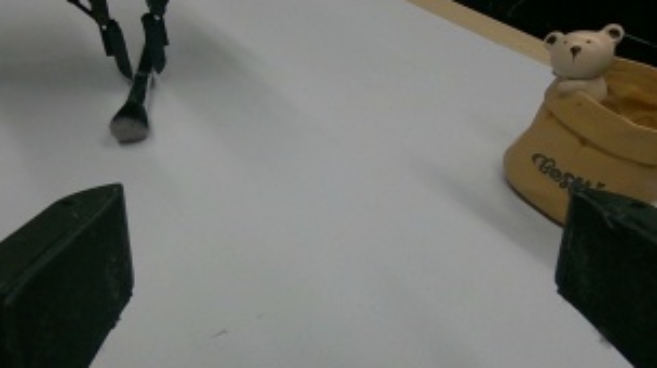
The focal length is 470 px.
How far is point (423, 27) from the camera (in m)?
0.479
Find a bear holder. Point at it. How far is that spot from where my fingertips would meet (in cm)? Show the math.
Where the fingertips would meet: at (340, 202), depth ≈ 11.2 cm
Bear holder: at (614, 137), depth ≈ 22.6 cm
Forward = object depth − fingertip depth = 22.6 − 11.2 = 11.4 cm
Right of the fingertips ≈ 14.2 cm
Down from the fingertips ≈ -2.4 cm
Straight-line distance = √(forward² + right² + down²) = √(11.4² + 14.2² + (-2.4)²) = 18.4 cm
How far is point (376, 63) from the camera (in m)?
0.412
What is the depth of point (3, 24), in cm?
41.7
